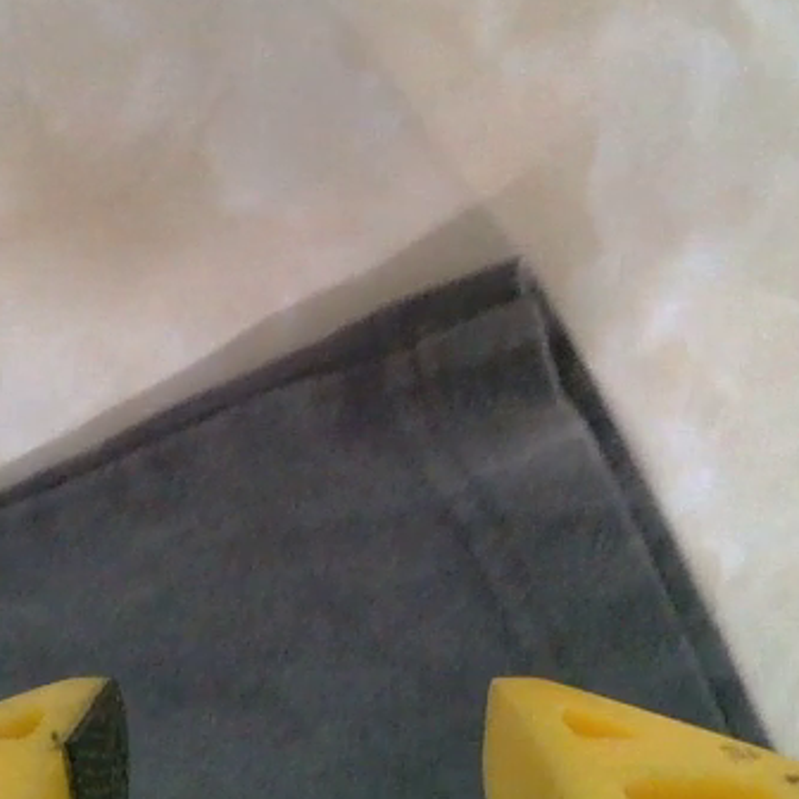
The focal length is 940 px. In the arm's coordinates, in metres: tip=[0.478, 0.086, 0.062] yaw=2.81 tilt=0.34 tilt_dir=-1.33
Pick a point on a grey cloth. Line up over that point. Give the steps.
Grey cloth: at (405, 517)
Where the gripper would land: (364, 547)
Error right in the image ≈ 0.007 m
Error up in the image ≈ 0.005 m
Image right, in the arm's axes = (cos(yaw), sin(yaw)) = (cos(2.81), sin(2.81)) = (-0.946, 0.326)
Image up, in the arm's axes = (-sin(yaw), cos(yaw)) = (-0.326, -0.946)
Move = error right · image right + error up · image up = 0.007 · (-0.946, 0.326) + 0.005 · (-0.326, -0.946) = (-0.008, -0.002) m
Target = tip + move = (0.478, 0.086) + (-0.008, -0.002) = (0.470, 0.084) m
Distance to move = √((-0.008)² + (-0.002)²) = 0.008 m
Lined up to begin with (within 0.02 m)? 0.008 < 0.02, so yes
